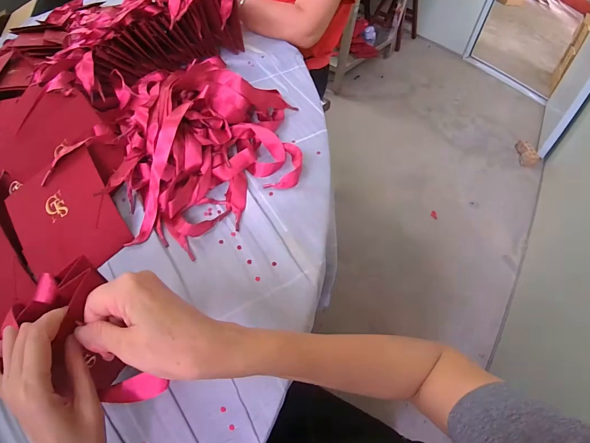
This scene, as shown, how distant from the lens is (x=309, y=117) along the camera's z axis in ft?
1.662

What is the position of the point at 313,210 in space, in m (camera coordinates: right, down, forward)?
(0.022, -0.013, 0.411)

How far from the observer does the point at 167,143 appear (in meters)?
0.380

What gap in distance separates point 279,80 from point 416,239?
1.012 m

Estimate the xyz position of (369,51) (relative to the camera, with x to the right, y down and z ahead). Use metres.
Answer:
(0.412, -1.041, 1.898)

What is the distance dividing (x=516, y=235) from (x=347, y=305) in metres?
0.892

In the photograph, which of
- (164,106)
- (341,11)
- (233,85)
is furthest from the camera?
(341,11)

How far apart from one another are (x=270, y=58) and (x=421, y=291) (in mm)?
981

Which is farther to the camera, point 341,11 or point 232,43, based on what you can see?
point 341,11

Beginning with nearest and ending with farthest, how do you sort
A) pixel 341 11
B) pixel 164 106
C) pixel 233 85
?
1. pixel 164 106
2. pixel 233 85
3. pixel 341 11

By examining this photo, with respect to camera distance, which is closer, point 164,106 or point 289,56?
point 164,106

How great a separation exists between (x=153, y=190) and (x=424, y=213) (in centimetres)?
128.5

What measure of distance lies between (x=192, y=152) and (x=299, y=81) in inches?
10.40

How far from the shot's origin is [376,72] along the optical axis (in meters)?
2.133

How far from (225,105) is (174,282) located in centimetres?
23.1

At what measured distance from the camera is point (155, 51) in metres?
0.506

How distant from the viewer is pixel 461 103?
6.525 feet

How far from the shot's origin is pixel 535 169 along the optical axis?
162.7cm

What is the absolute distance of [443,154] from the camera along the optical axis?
169.4cm

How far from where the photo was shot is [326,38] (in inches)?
32.23

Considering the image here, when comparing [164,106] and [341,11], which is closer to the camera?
[164,106]

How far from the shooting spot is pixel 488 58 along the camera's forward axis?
241.5cm

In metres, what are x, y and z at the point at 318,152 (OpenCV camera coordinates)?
(0.031, -0.093, 0.466)
